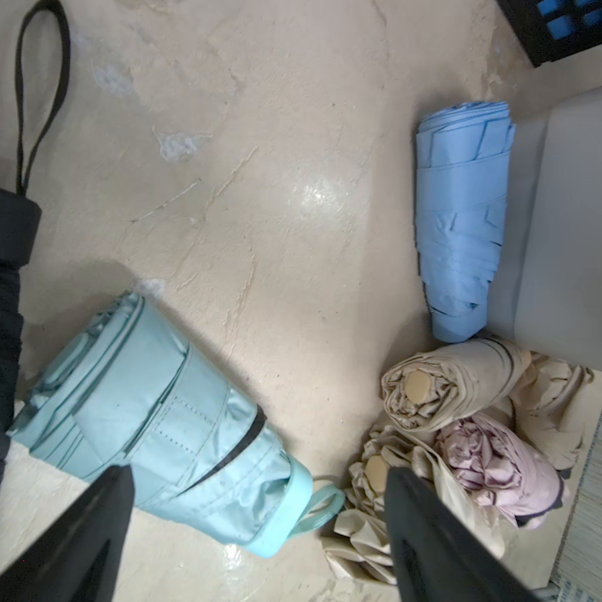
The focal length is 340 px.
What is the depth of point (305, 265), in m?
0.213
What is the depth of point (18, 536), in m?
0.152
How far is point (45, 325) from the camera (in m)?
0.147
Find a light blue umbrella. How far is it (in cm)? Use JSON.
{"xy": [466, 136], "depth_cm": 22.0}
